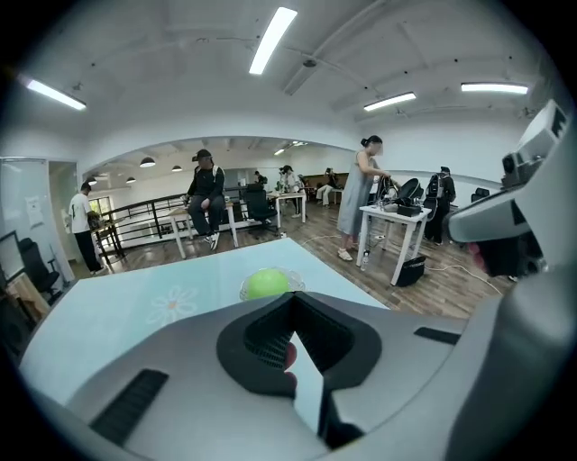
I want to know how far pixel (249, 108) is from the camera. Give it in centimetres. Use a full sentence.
The distance between the lens and pixel (249, 108) is 238.0 cm.
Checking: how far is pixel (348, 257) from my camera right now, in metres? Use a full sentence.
The distance between the lens and pixel (348, 257) is 1.732 m.
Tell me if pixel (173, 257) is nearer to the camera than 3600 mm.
yes
